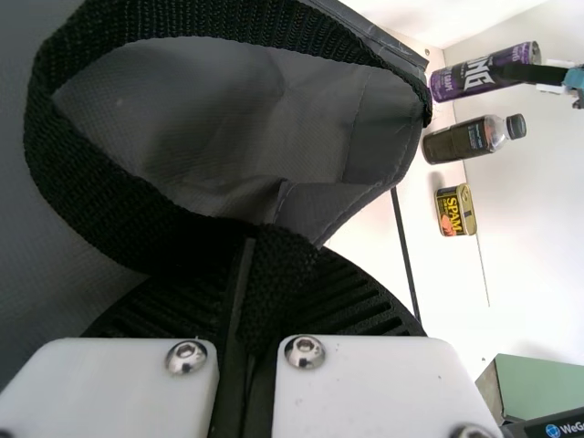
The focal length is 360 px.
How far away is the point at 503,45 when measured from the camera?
0.719m

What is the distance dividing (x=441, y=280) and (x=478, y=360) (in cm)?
21.7

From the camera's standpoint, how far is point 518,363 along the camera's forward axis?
91.01 inches

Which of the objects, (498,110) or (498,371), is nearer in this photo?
(498,110)

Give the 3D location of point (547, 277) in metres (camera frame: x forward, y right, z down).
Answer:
(0.711, 0.517, 0.130)

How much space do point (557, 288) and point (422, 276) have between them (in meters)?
0.315

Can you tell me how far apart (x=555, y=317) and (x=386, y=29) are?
2.155 feet

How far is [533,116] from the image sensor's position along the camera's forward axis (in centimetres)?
69.4

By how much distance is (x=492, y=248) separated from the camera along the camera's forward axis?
780 millimetres

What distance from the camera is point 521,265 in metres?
0.744

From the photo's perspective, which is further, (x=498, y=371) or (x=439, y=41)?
(x=498, y=371)

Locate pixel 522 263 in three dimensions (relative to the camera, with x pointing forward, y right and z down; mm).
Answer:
(742, 484, 105)

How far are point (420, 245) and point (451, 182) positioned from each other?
0.195 meters

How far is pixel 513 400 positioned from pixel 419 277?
244.2cm

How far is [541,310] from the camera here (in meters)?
0.728

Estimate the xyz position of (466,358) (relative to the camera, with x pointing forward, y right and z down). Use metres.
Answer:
(0.698, 0.346, 0.286)

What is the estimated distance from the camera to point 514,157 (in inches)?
28.65

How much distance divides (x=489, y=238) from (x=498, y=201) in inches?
3.36

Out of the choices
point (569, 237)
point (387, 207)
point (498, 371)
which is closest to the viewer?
point (387, 207)

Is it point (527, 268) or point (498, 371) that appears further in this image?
point (498, 371)

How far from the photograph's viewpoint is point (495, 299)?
789 millimetres

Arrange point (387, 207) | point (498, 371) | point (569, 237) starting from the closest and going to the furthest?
1. point (387, 207)
2. point (569, 237)
3. point (498, 371)

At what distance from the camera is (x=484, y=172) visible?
771 millimetres
